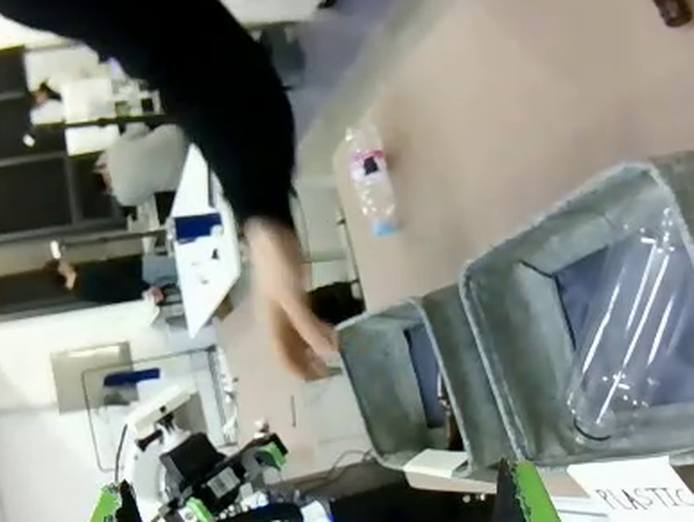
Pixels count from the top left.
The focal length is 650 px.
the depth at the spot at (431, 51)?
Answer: About 0.832 m
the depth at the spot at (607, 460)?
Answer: About 0.524 m
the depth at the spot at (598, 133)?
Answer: About 0.590 m
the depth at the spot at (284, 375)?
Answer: About 2.039 m
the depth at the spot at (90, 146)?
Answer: About 4.866 m
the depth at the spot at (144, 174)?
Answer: About 4.309 m
